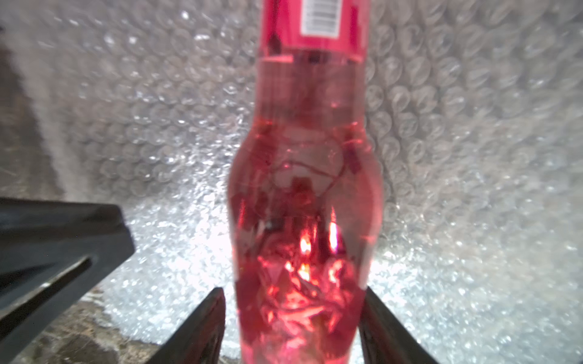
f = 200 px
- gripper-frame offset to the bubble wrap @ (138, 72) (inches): 3 left, then 3 up, then 2 forward
